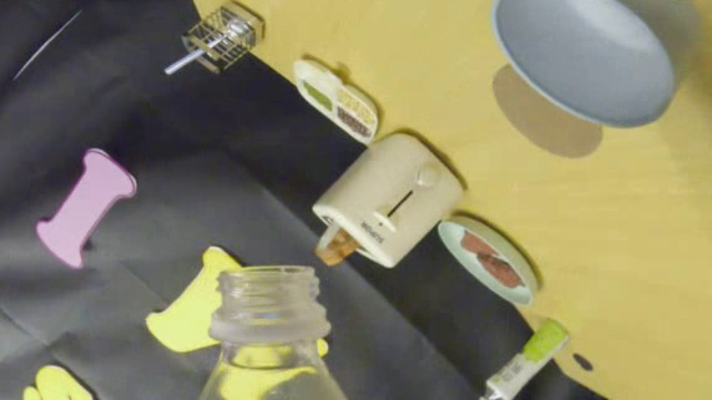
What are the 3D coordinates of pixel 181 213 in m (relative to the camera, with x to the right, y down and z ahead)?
(-0.357, 0.023, 0.777)

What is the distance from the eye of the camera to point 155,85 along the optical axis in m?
0.771

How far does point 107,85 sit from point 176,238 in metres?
0.451

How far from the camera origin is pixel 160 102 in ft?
2.535

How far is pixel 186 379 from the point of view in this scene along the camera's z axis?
31.00 inches

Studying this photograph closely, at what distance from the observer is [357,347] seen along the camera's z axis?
0.799 m

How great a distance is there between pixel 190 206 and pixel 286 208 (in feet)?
0.656

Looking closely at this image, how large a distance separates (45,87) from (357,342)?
1029 mm

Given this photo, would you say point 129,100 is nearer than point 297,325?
No

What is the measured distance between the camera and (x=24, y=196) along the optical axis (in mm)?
745

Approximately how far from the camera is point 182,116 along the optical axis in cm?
77.7

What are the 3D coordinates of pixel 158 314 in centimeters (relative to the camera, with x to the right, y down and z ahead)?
(-43.6, 28.3, 78.2)

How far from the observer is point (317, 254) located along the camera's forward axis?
2.406 ft

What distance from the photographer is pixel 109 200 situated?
0.766 meters

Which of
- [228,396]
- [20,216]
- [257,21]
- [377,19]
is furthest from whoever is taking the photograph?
[20,216]

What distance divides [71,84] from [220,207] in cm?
53.0

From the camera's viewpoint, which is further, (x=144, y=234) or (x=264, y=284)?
(x=144, y=234)

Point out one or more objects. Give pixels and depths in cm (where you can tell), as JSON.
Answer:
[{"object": "flat brownish disc", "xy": [546, 115], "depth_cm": 34.1}, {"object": "small wire basket", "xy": [223, 38]}, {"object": "green white tube", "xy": [525, 363]}, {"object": "cream toaster", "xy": [388, 198], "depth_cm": 50.8}, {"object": "small round plate", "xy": [486, 261]}, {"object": "small rectangular dish", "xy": [337, 100]}]
